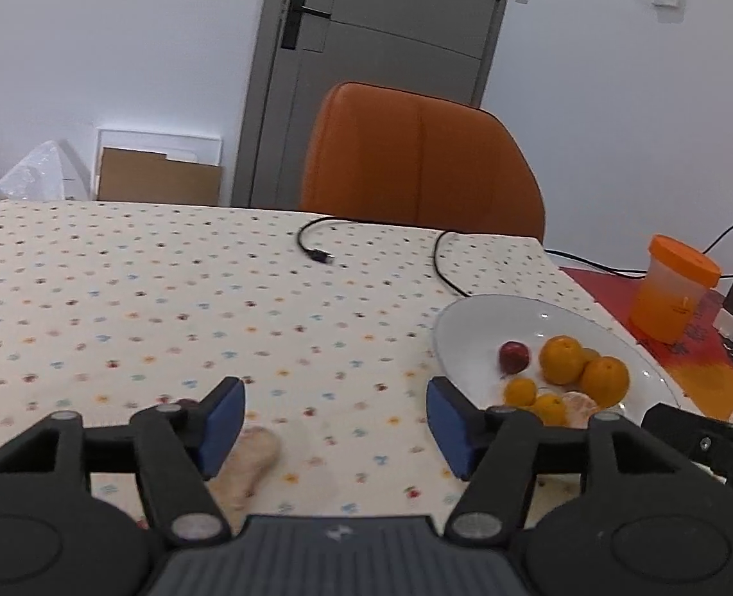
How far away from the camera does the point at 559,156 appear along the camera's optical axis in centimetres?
134.9

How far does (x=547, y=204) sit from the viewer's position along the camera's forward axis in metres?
1.409

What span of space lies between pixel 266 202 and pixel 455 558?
5.870ft

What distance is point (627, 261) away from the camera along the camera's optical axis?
1.095 metres

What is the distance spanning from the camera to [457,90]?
1.722 metres

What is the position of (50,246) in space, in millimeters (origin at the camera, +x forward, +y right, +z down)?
(372, -292, -44)

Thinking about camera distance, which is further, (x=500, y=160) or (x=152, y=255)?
(x=500, y=160)

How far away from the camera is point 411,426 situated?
0.296 m

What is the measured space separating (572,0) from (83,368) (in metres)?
1.608

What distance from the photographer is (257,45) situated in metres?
1.446

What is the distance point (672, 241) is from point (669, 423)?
1.434 feet

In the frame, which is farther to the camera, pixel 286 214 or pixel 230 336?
pixel 286 214

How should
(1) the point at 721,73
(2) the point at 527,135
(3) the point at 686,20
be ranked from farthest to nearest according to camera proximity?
(2) the point at 527,135 > (3) the point at 686,20 > (1) the point at 721,73

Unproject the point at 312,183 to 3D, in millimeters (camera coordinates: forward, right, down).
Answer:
(616, -71, -151)

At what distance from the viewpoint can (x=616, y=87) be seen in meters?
1.087

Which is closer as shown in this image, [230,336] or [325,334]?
[230,336]

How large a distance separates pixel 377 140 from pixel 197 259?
384 millimetres

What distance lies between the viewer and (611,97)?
1115mm

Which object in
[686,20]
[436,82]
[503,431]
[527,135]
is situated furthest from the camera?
[436,82]

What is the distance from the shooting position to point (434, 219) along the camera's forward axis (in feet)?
2.655

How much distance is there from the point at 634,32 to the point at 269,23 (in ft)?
3.828

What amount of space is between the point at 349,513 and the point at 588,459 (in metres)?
0.176

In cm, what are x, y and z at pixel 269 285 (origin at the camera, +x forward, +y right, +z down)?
(40.7, -8.3, -1.1)
